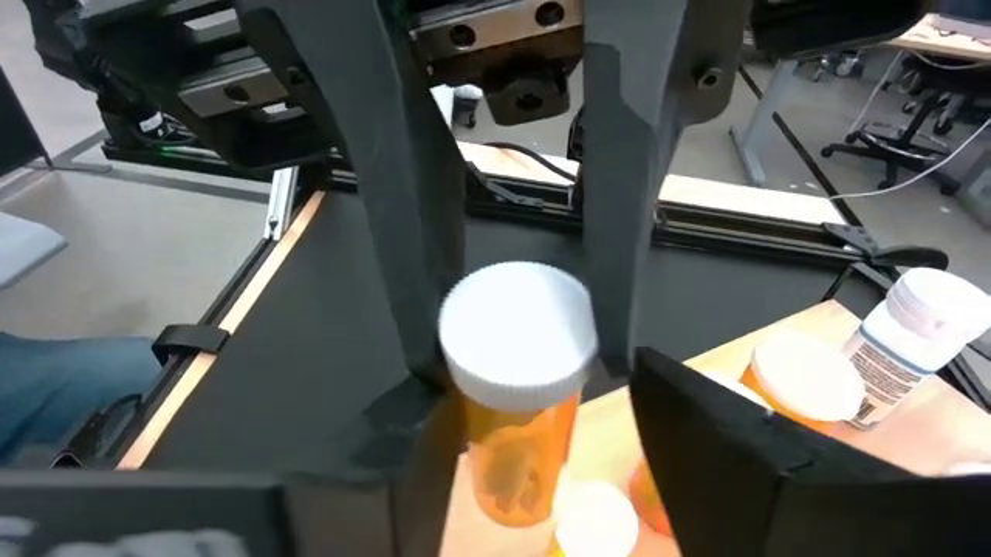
Sideways, where's the white bottle at (915, 348) compared to the fingertips? (in centimetres)
Answer: 19.4 cm to the right
In the approach direction, what's the distance between the fingertips and the white bottle at (915, 348)? (in centimetres)
Answer: 12.1 cm
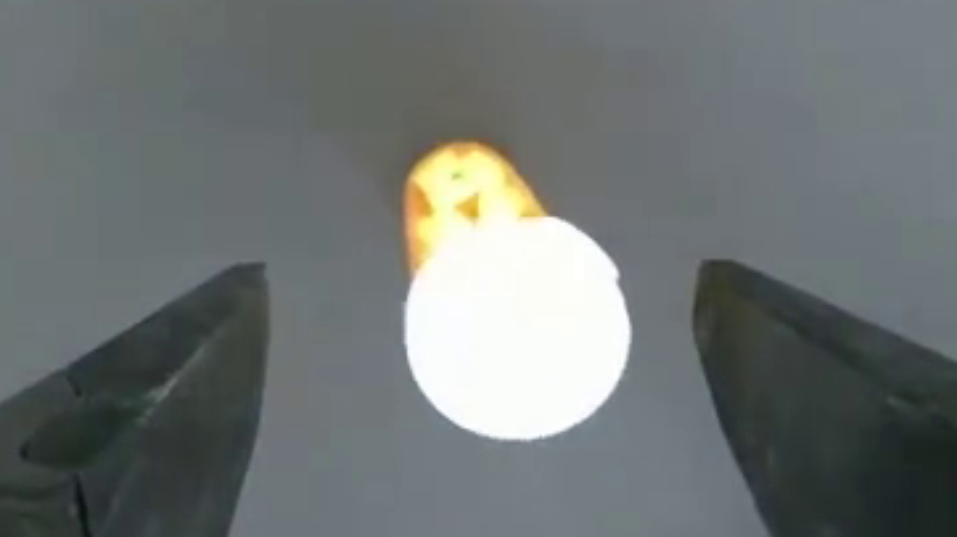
Sideways, where's the white cap compared to the fingertips? (in centimetres)
Answer: 0.4 cm to the right
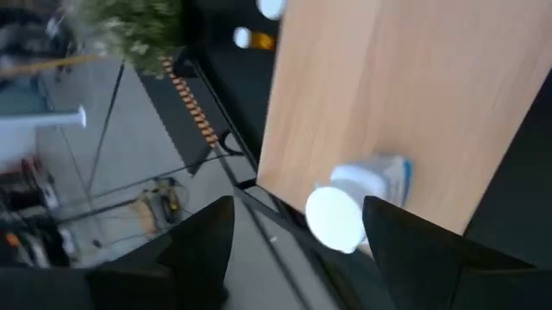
Sideways, where's the white bottle at (371, 184) compared to the fingertips? (in centimetres)
Answer: 4.3 cm to the right
